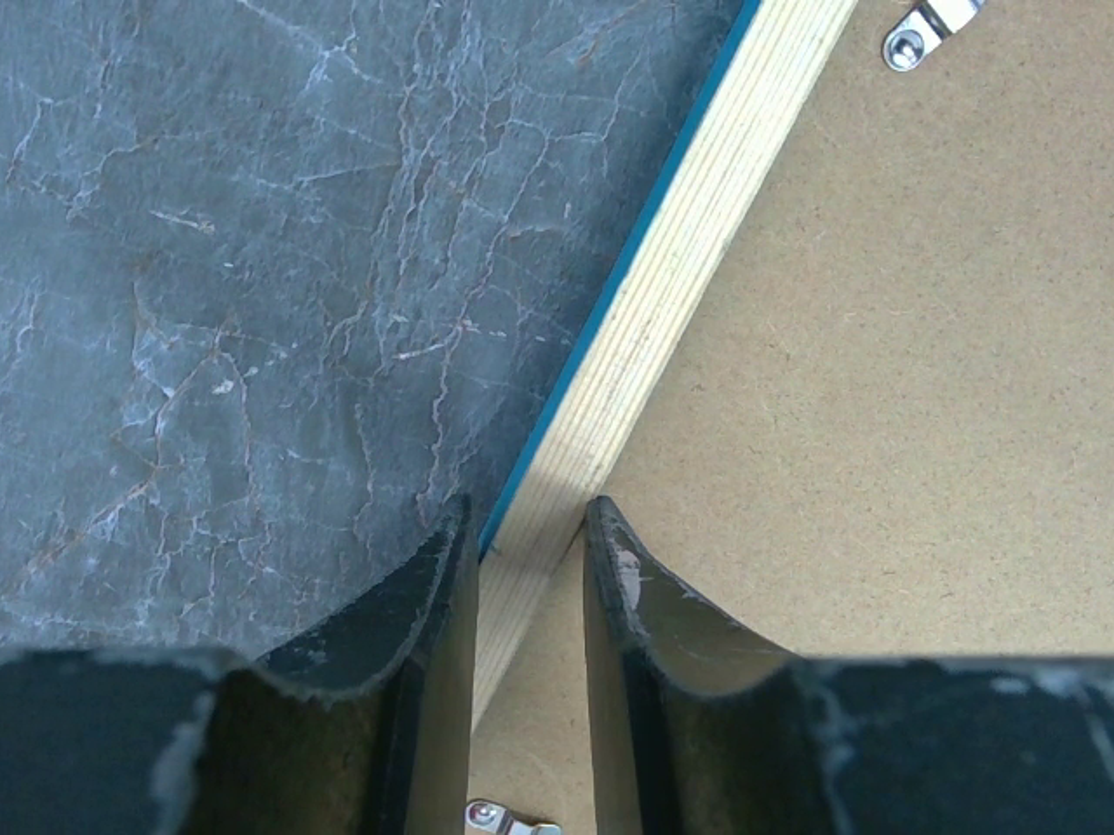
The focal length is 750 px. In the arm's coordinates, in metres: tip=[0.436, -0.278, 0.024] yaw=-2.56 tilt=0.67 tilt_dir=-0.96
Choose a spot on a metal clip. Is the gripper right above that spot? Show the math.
Metal clip: at (921, 35)
Where the gripper would land: (531, 513)
Error right in the image ≈ 0.070 m
Error up in the image ≈ 0.088 m
Image right, in the arm's axes = (cos(yaw), sin(yaw)) = (cos(-2.56), sin(-2.56)) = (-0.836, -0.549)
Image up, in the arm's axes = (-sin(yaw), cos(yaw)) = (0.549, -0.836)
Move = error right × image right + error up × image up = 0.070 × (-0.836, -0.549) + 0.088 × (0.549, -0.836) = (-0.010, -0.112) m
Target = tip + move = (0.436, -0.278) + (-0.010, -0.112) = (0.426, -0.390) m
Length of the move = √((-0.010)² + (-0.112)²) = 0.112 m
Lined up (within 0.02 m)? 0.112 ≥ 0.02, so no
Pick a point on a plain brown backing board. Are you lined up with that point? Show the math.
Plain brown backing board: at (942, 468)
Where the gripper would land: (531, 513)
Error right in the image ≈ 0.083 m
Error up in the image ≈ 0.008 m
Image right, in the arm's axes = (cos(yaw), sin(yaw)) = (cos(-2.56), sin(-2.56)) = (-0.836, -0.549)
Image up, in the arm's axes = (-sin(yaw), cos(yaw)) = (0.549, -0.836)
Move = error right × image right + error up × image up = 0.083 × (-0.836, -0.549) + 0.008 × (0.549, -0.836) = (-0.065, -0.052) m
Target = tip + move = (0.436, -0.278) + (-0.065, -0.052) = (0.371, -0.330) m
Length of the move = √((-0.065)² + (-0.052)²) = 0.083 m
Lined up (within 0.02 m)? 0.083 ≥ 0.02, so no
